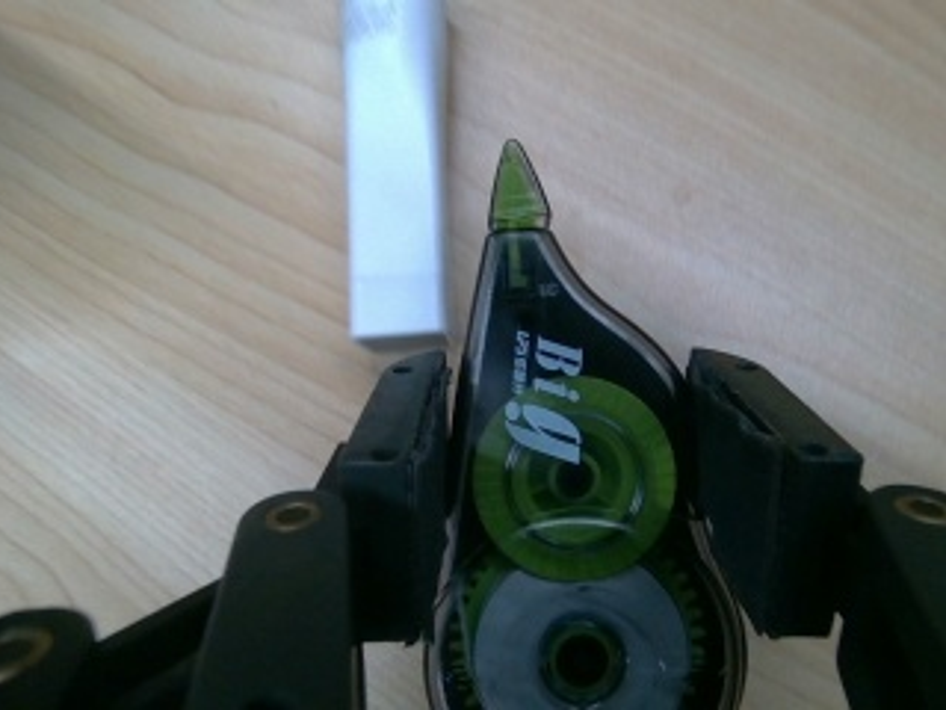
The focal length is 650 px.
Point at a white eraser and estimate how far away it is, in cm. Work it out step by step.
Location: (394, 164)
Endpoints: (347, 174), (444, 174)
Apparent size = 444 - 347 = 97 px
Real size: about 2.0 cm
Distance = focal length * real size / apparent size = 650 * 2.0 / 97 = 13.4 cm
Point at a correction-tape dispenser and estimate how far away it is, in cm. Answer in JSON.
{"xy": [563, 489], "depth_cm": 8.8}
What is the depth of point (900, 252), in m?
0.149
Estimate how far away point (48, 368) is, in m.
0.142
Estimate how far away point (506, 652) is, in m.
0.085
